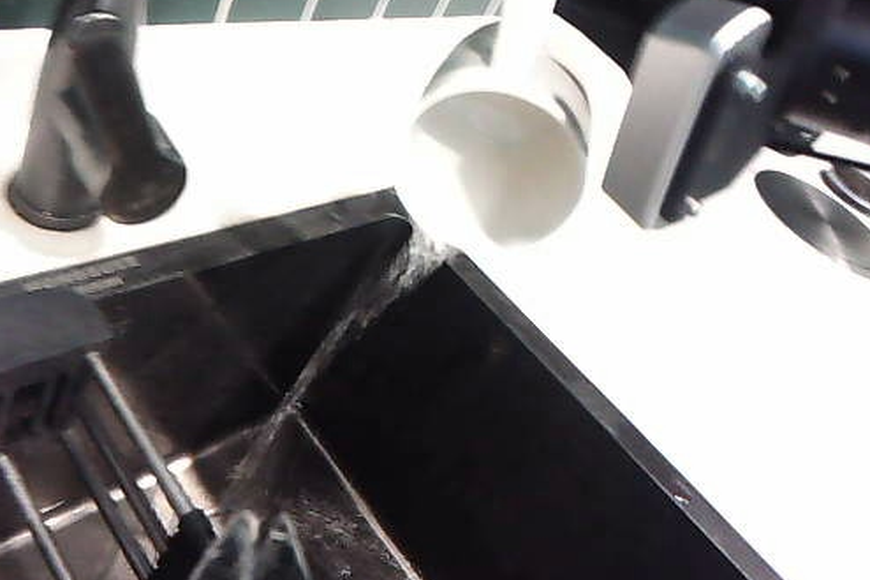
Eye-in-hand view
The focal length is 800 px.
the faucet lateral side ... left
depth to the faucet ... 336mm
